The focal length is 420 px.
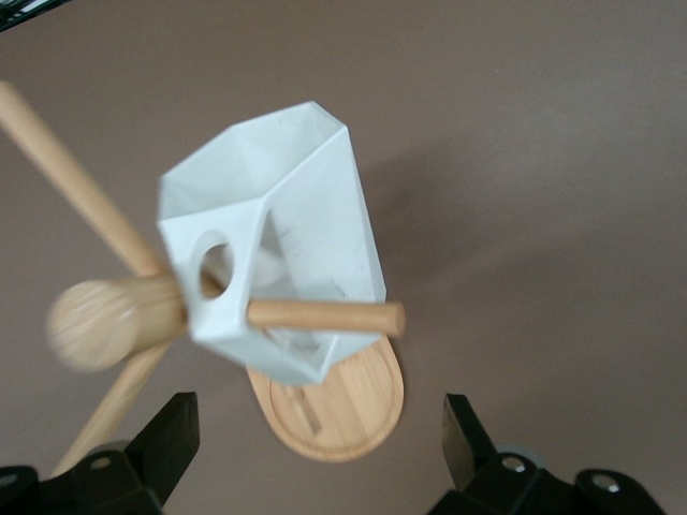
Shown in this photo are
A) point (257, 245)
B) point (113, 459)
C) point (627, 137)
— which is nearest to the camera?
point (113, 459)

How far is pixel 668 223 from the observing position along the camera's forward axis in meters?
0.39

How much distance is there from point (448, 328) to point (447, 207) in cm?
11.6

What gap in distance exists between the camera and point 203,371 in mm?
408

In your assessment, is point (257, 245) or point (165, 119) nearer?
point (257, 245)

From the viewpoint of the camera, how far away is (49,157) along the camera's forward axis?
137 mm

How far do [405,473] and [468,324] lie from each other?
15.8 cm

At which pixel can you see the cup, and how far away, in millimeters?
[312,215], 155 millimeters

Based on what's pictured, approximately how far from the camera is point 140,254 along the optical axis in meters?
0.15

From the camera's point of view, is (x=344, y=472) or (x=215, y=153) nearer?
(x=215, y=153)

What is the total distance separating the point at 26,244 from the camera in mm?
411

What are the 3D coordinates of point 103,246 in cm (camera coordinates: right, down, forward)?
(-24.1, -1.6, 40.9)

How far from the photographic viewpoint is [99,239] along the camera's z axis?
1.342 feet

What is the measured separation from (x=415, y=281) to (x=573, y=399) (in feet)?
0.62

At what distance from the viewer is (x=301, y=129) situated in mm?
176

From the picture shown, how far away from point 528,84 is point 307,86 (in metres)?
0.21

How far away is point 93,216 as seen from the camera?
0.474 feet

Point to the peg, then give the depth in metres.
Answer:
(323, 314), 0.127 metres

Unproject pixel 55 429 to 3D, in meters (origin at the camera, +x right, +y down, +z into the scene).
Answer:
(-0.293, 0.168, 0.414)
